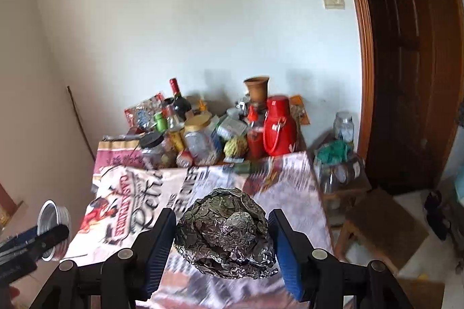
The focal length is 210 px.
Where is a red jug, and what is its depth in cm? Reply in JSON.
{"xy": [279, 125], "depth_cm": 52.3}
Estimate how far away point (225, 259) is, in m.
0.099
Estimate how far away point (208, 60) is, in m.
0.772
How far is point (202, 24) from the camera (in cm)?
67.9
